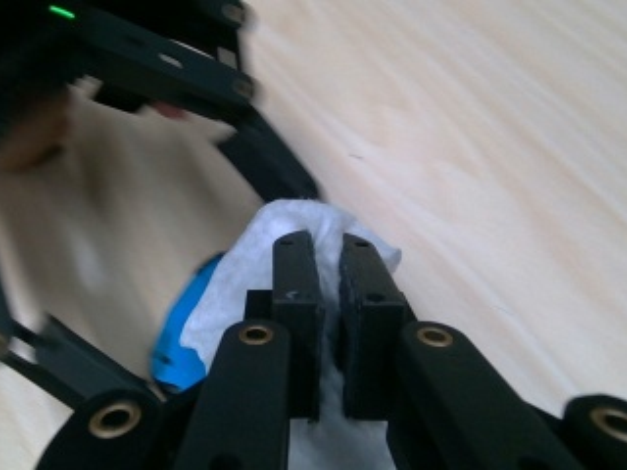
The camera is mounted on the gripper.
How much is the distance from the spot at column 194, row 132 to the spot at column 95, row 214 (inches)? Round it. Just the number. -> 2
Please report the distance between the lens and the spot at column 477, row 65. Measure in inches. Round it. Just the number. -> 8
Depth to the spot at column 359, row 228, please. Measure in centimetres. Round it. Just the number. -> 9
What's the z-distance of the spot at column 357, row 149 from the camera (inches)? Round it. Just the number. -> 7
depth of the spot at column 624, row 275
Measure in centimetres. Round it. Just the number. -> 16
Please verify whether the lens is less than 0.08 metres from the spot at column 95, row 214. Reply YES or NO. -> NO
